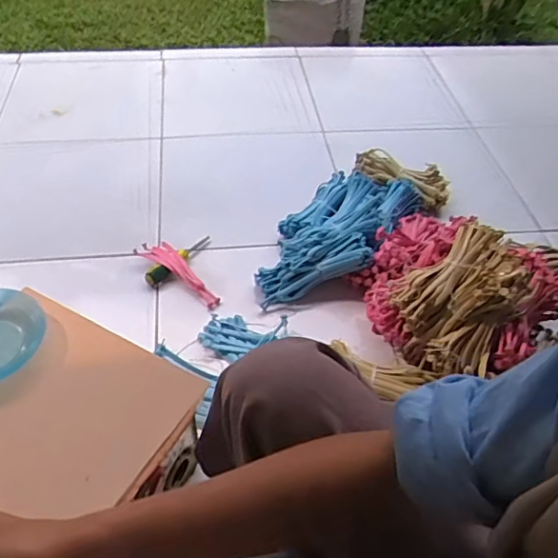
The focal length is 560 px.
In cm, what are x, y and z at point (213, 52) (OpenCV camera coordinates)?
(-17.4, -60.2, 148.1)

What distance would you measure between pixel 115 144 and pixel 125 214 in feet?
0.614

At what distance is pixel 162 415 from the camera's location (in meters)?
0.568

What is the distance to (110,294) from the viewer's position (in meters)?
0.937

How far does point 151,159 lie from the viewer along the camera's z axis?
1.304 m

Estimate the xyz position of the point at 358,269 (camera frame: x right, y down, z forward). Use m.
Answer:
(0.136, -0.015, 0.952)

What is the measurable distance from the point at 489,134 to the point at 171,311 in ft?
3.181

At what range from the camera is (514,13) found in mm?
2063

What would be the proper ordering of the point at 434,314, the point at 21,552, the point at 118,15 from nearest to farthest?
the point at 21,552, the point at 434,314, the point at 118,15

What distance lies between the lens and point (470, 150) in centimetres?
145.9

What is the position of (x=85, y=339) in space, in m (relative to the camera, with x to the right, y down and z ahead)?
(-0.216, 0.067, 0.620)

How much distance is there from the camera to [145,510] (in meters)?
0.337

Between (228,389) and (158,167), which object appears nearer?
(228,389)

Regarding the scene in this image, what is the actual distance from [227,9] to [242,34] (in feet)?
0.524

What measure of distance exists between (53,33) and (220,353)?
161.5 cm

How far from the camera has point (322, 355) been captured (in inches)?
18.02

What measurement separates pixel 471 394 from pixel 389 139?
1.090m

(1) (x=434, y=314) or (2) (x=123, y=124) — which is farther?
(2) (x=123, y=124)

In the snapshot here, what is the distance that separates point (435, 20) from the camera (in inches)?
78.96

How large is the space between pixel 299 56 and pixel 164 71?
36.2cm

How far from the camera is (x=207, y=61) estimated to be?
1.489 metres

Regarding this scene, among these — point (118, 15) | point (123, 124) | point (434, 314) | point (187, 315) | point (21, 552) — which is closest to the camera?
point (21, 552)

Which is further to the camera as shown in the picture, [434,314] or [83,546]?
[434,314]
